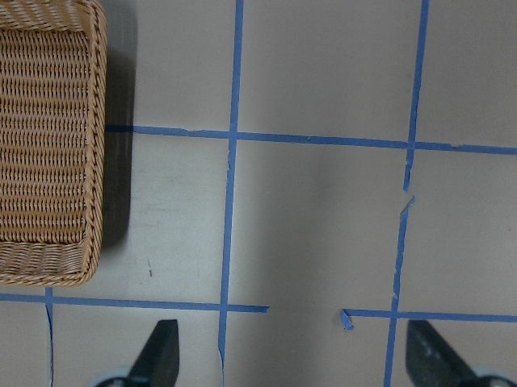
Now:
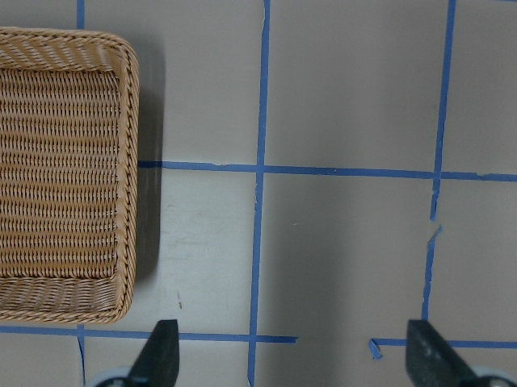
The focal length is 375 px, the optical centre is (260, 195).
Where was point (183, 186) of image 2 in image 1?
[155, 152]
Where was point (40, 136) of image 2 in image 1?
[8, 97]
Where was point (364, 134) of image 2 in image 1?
[339, 102]
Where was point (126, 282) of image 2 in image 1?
[92, 245]
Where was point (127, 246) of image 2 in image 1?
[93, 207]
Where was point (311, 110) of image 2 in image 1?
[285, 77]
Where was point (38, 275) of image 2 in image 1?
[4, 239]
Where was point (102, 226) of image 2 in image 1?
[71, 191]
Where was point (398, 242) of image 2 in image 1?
[371, 212]
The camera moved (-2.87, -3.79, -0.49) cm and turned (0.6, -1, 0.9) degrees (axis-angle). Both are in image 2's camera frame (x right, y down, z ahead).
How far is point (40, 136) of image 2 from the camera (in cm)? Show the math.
Same point in image 1: (8, 97)
Lens distortion: small
With the camera's turn undone = (8, 97) rotated by (-0.6, 1, -0.9) degrees = (17, 106)
Disparity in y = 106 - 136 = -30 px
Pixels from centre = 106 - 195 = -89 px
Depth = (focal length * move down - pixels from centre * move ahead) / disparity = (375 * (-3.79) - (-89) * (-0.49)) / (-30) = (-1421.25 - 43.61) / (-30) = -1464.86 / (-30) = 48.8 cm
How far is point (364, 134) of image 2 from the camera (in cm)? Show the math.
Same point in image 1: (339, 102)
Lens distortion: small
With the camera's turn undone = (339, 102) rotated by (-0.6, 1, -0.9) degrees = (344, 105)
Disparity in y = 105 - 134 = -29 px
Pixels from centre = 105 - 195 = -90 px
Depth = (focal length * move down - pixels from centre * move ahead) / disparity = (375 * (-3.79) - (-90) * (-0.49)) / (-29) = (-1421.25 - 44.1) / (-29) = -1465.35 / (-29) = 50.5 cm
